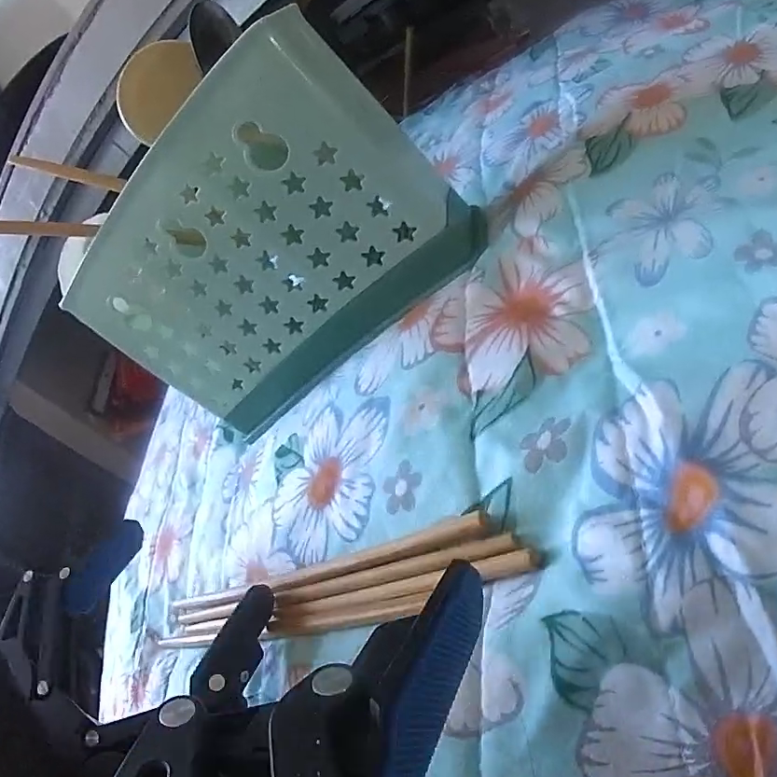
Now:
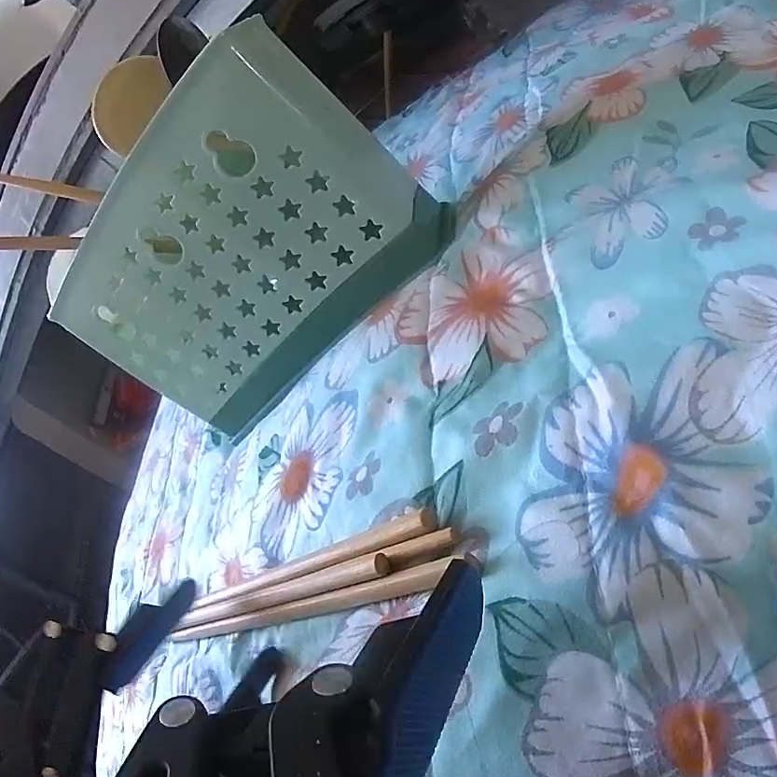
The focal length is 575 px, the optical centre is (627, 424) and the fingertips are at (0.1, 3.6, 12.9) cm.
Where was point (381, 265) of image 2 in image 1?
[413, 267]
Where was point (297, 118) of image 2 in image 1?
[333, 114]
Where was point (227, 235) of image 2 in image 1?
[253, 230]
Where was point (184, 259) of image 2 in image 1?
[207, 252]
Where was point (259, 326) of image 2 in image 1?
[282, 323]
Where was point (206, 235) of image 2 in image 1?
[232, 229]
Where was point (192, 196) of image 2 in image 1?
[219, 188]
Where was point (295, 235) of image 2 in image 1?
[325, 233]
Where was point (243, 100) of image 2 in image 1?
[279, 92]
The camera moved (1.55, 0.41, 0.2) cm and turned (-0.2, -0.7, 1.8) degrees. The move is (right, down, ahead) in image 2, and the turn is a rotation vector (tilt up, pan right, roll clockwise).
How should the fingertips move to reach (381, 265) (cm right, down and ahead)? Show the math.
Same point in image 1: (413, 267)
Lens distortion: too large to triangulate
Depth by eye ≈ 22.4 cm
Right of the camera ≈ -10.5 cm
Down from the camera ≈ -6.8 cm
Offset = (right, down, depth) − fingertips = (-10.5, -6.8, 22.4) − (0.1, 3.6, 12.9) = (-10.6, -10.4, 9.5) cm
Between the fingers? no
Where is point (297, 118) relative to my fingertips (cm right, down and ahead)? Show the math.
Same point in image 1: (333, 114)
Lens distortion: too large to triangulate
Depth by eye ≈ 16.7 cm
Right of the camera ≈ -12.4 cm
Down from the camera ≈ -11.5 cm
Offset = (right, down, depth) − fingertips = (-12.4, -11.5, 16.7) − (0.1, 3.6, 12.9) = (-12.5, -15.1, 3.8) cm
Between the fingers? no
